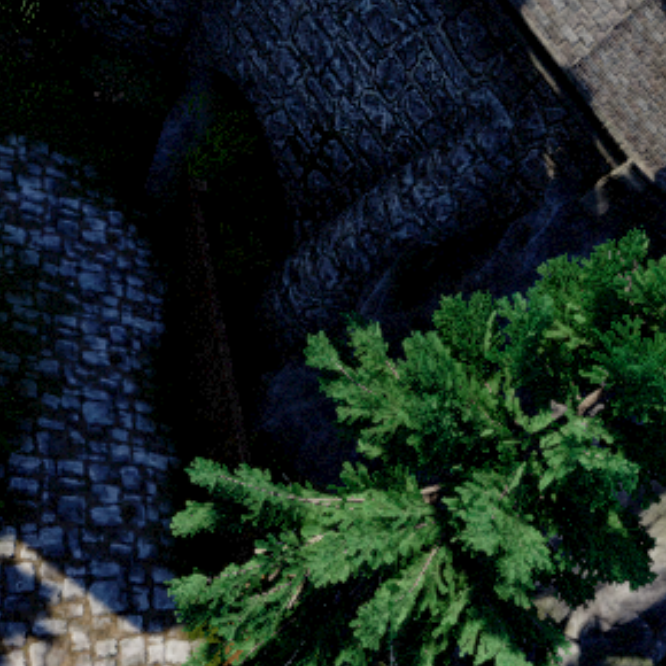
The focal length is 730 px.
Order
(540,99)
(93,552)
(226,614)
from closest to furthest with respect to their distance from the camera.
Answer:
(226,614)
(93,552)
(540,99)

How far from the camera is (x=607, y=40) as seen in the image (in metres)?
10.7

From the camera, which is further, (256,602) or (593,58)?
(593,58)

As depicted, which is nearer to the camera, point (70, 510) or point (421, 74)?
point (70, 510)

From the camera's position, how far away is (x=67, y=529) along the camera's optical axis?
1084 centimetres

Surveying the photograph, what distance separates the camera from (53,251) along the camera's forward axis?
14.1m

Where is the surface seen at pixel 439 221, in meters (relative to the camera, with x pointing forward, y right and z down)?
(13.71, 2.05, -2.14)

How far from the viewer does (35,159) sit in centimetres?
1501

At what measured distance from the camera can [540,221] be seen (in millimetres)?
12341

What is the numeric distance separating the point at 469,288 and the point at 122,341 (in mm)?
6069

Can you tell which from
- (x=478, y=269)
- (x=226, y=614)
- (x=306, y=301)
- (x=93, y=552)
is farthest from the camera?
(x=306, y=301)

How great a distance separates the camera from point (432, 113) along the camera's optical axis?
1382 centimetres

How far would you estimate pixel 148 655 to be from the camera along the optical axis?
34.5 feet

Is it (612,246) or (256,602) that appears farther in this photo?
(256,602)

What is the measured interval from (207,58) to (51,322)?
7737 mm

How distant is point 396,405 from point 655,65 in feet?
21.5

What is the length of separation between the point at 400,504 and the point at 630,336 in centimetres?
325

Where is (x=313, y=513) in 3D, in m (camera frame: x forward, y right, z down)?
(9.46, -0.14, 2.08)

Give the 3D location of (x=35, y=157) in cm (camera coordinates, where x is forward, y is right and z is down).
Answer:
(1503, -552, -347)

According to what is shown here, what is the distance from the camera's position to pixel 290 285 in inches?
614

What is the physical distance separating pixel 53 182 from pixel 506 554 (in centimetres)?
1138

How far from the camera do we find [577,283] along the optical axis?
8.58 meters

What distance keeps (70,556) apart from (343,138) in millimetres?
9072
